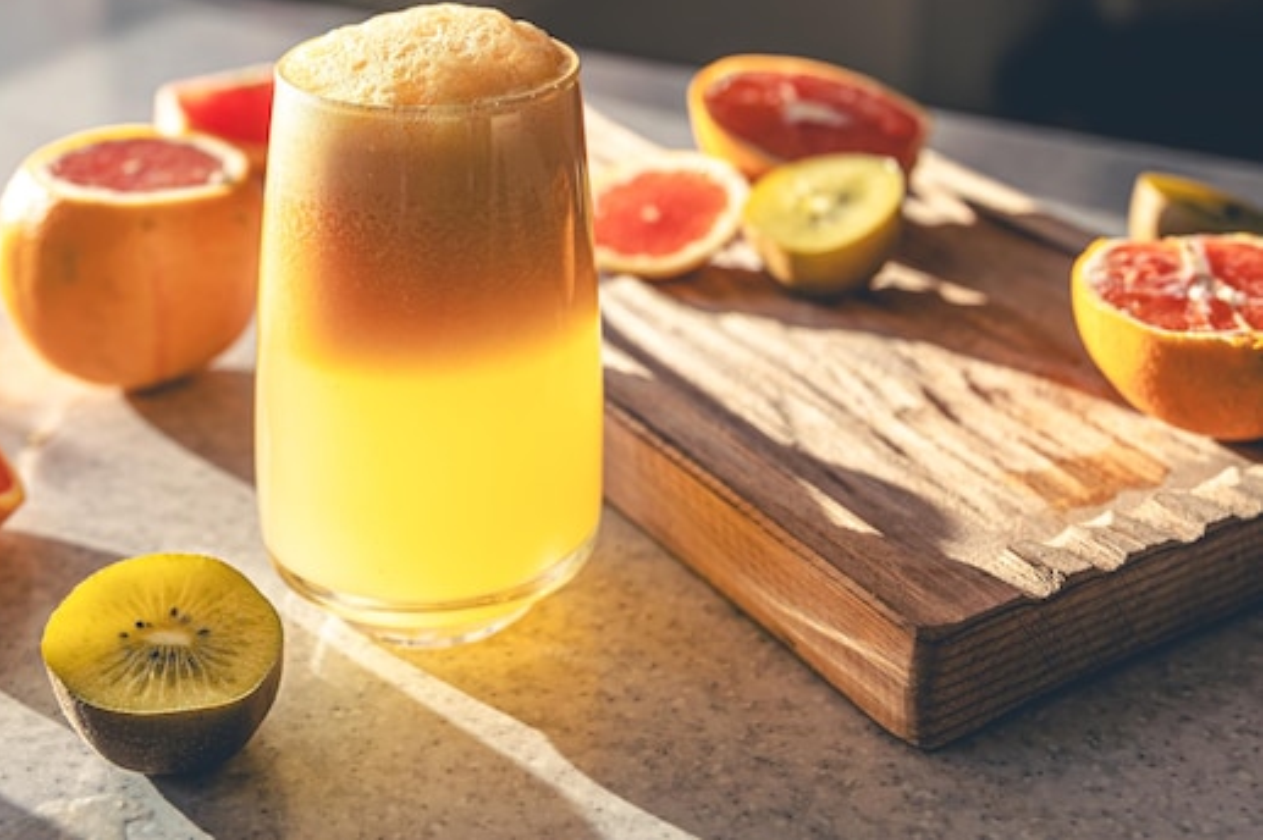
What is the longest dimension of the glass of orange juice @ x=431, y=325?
12.8 centimetres
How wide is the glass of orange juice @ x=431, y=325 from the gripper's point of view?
6.8 centimetres
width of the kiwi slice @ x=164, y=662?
4.7 centimetres
